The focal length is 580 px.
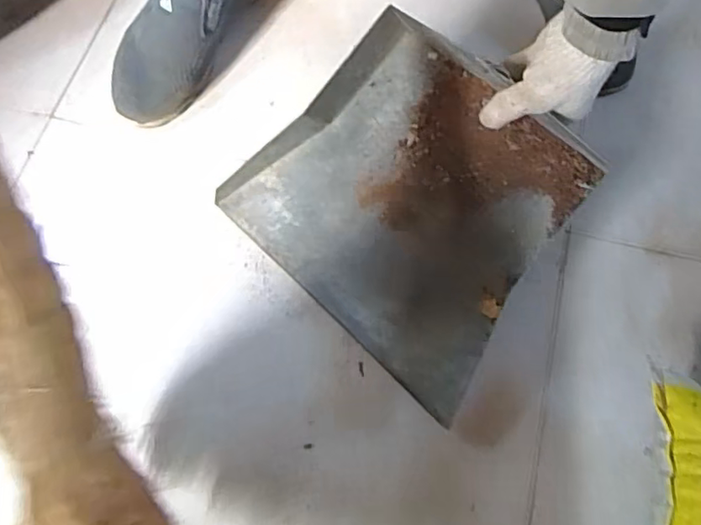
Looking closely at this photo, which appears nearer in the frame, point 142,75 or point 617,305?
point 617,305

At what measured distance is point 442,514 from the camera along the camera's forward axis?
1.840 feet

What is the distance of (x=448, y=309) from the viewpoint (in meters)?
0.560

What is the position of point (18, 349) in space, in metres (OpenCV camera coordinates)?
(-0.146, 0.037, 0.292)

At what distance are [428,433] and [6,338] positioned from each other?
1.302ft

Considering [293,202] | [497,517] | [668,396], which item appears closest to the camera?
[668,396]

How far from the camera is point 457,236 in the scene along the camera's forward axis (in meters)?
0.569

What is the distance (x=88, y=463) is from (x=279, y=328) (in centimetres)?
34.6

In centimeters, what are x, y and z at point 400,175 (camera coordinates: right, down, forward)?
(5.4, -9.2, 59.7)

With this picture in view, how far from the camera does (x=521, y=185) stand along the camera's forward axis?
54.7 cm

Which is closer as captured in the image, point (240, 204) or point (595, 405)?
point (595, 405)

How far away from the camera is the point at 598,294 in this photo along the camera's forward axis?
0.600 metres

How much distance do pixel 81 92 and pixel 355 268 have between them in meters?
0.404

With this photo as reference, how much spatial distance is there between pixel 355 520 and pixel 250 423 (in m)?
0.133

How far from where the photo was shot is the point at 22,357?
292 millimetres

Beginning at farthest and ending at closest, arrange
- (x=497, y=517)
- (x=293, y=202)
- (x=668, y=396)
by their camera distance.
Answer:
1. (x=293, y=202)
2. (x=497, y=517)
3. (x=668, y=396)

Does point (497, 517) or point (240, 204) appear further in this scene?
point (240, 204)

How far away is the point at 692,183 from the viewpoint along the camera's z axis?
0.626 metres

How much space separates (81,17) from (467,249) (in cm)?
55.2

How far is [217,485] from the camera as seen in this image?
22.81 inches

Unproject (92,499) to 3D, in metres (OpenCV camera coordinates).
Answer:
(-0.104, 0.096, 0.271)

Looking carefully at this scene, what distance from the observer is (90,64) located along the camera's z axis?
730mm

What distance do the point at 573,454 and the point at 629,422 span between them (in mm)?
64
